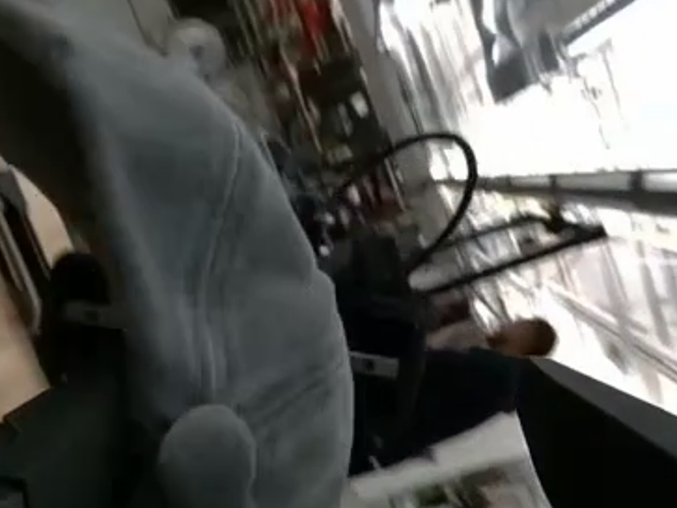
**Question:** How far are the pincers' tips from the cloth at (112, 127)?
**Answer:** 63 mm

